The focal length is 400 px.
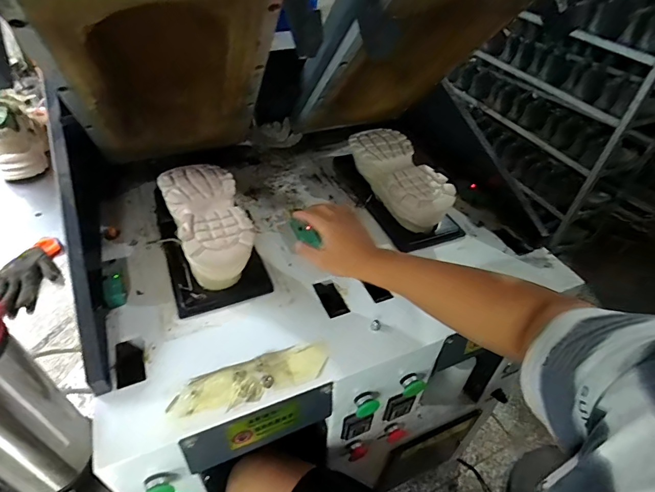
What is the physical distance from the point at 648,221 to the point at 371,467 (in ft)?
7.508

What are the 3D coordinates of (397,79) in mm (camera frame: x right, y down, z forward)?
(151, -359, 856)

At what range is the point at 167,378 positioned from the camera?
21.25 inches

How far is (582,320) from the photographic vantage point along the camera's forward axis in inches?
14.72

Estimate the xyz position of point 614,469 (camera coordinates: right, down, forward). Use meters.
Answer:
(0.171, 0.133, 0.237)

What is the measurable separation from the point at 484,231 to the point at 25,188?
1.229 meters

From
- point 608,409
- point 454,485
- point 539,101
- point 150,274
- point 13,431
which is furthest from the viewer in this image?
point 539,101

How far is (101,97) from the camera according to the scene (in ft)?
1.888

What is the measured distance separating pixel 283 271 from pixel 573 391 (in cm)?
47.4

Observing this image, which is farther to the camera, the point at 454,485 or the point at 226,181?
the point at 454,485

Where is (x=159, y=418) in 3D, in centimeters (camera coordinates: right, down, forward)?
(-21.1, 21.5, 49.9)

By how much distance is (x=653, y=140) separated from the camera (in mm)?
1974

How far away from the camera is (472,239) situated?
2.548ft

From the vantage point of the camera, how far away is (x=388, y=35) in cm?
53.4

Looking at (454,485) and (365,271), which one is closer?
(365,271)

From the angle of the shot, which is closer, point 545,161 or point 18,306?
point 18,306

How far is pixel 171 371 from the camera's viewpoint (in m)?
0.548

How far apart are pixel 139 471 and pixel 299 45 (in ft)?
1.817

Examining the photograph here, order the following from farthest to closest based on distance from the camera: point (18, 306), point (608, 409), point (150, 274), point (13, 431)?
point (18, 306), point (150, 274), point (13, 431), point (608, 409)

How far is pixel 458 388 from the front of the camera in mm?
929

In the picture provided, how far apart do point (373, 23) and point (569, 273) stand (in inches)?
21.77

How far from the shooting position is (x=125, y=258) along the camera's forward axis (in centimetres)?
70.3

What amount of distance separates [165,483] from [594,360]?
510 mm
